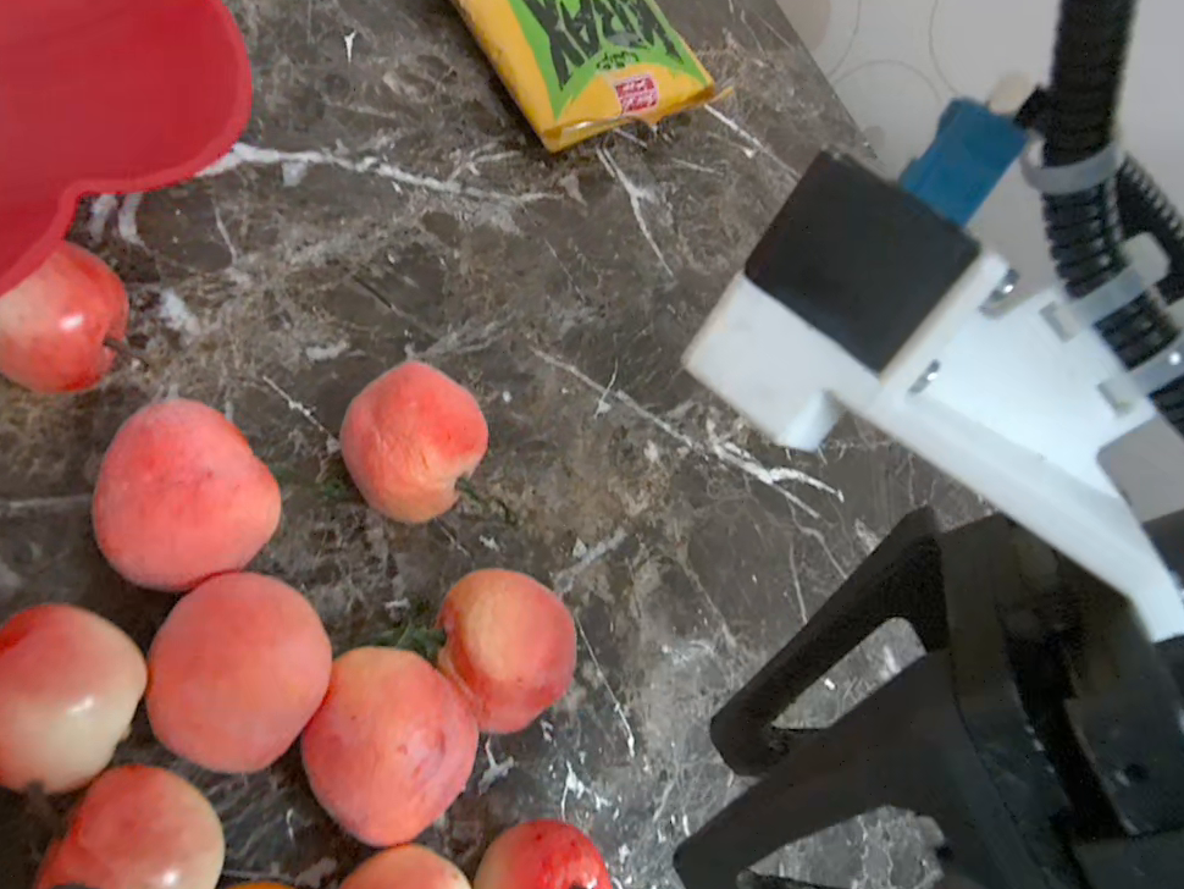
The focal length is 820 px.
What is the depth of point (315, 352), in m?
0.266
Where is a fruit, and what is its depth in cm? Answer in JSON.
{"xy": [238, 673], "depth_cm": 17.6}
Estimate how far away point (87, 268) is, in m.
0.199
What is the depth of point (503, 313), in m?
0.320
